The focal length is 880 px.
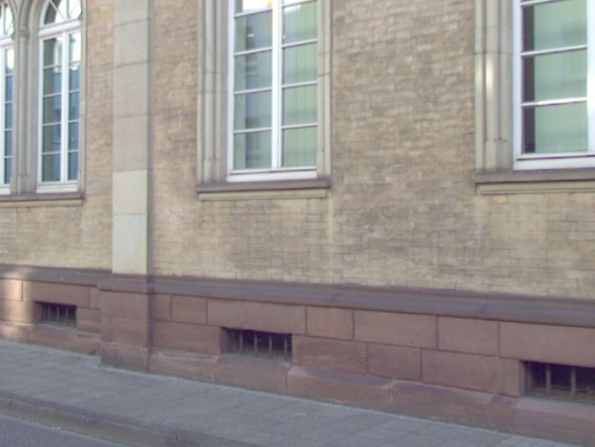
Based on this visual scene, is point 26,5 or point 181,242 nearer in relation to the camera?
point 181,242

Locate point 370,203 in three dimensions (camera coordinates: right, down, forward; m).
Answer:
(0.57, -0.16, 7.21)

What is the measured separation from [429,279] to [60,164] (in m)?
5.51

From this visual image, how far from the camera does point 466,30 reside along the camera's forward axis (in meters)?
6.70

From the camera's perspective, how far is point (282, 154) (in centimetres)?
800

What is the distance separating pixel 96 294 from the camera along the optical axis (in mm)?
9623

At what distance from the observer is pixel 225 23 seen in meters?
8.34

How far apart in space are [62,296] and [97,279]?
2.02ft

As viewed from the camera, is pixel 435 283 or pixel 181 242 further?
pixel 181 242

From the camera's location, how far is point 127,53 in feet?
29.0

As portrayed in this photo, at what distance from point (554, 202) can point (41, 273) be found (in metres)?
6.30

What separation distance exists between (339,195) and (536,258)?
1709 millimetres

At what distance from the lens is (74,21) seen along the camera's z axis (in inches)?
409

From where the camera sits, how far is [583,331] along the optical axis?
612cm

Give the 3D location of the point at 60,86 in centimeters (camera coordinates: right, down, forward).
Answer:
(-303, -169, 1089)

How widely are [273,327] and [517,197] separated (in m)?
2.42

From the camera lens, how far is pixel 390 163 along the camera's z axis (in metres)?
7.13

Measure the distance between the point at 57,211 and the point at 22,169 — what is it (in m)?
0.91

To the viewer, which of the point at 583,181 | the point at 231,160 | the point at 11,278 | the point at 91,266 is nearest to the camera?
the point at 583,181

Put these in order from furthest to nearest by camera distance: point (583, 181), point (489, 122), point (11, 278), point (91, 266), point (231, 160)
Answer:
point (11, 278) → point (91, 266) → point (231, 160) → point (489, 122) → point (583, 181)

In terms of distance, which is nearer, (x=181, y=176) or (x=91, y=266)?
(x=181, y=176)

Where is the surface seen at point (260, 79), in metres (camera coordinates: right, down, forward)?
(-0.38, -1.39, 8.76)

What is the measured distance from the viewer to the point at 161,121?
868 centimetres
